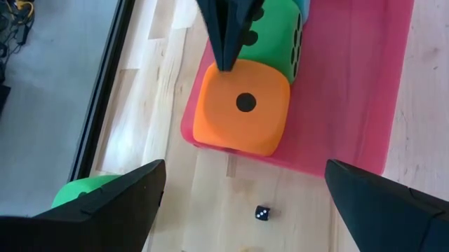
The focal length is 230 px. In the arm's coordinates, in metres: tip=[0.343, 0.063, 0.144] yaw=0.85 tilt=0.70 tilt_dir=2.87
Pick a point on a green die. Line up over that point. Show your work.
Green die: at (277, 35)
Going straight down, the gripper lands at: (285, 180)
Gap right in the picture: about 0.010 m (as if seen from straight overhead; perspective puts the point's pixel left of the landing spot)
Gap up in the picture: about 0.128 m
Picture right, in the arm's axes = (cos(yaw), sin(yaw)) = (cos(0.85), sin(0.85)) = (0.660, 0.751)
Picture up, in the arm's axes = (-sin(yaw), cos(yaw)) = (-0.751, 0.660)
Move = gap right * picture right + gap up * picture up = 0.010 * (0.660, 0.751) + 0.128 * (-0.751, 0.660) = (-0.090, 0.092) m
Goal = tip + move = (0.343, 0.063) + (-0.090, 0.092) = (0.253, 0.155) m
Distance to move = sqrt((-0.090)^2 + 0.092^2) = 0.129 m
Lined up before the move (within 0.02 m)? 0.129 >= 0.02, so no
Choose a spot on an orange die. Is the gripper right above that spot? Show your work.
Orange die: at (242, 105)
Going straight down, the gripper lands at: (285, 180)
Gap right in the picture: about -0.023 m
Gap up in the picture: about 0.061 m
Picture right, in the arm's axes = (cos(yaw), sin(yaw)) = (cos(0.85), sin(0.85)) = (0.660, 0.751)
Picture up, in the arm's axes = (-sin(yaw), cos(yaw)) = (-0.751, 0.660)
Move = gap right * picture right + gap up * picture up = -0.023 * (0.660, 0.751) + 0.061 * (-0.751, 0.660) = (-0.061, 0.023) m
Goal = tip + move = (0.343, 0.063) + (-0.061, 0.023) = (0.282, 0.086) m
Distance to move = sqrt((-0.061)^2 + 0.023^2) = 0.065 m
Lined up (within 0.02 m)? 0.065 >= 0.02, so no
